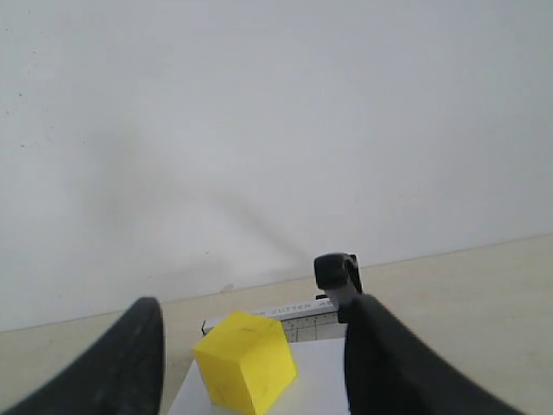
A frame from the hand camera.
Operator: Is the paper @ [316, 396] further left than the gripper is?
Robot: No
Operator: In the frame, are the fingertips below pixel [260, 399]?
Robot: No
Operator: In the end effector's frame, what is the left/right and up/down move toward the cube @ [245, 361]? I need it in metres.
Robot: Left by 0.006 m, then down by 0.217 m
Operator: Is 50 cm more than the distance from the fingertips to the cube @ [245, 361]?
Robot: Yes
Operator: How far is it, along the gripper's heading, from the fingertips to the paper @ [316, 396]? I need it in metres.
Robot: Around 0.272 m
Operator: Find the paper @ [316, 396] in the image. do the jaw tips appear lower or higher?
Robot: Higher
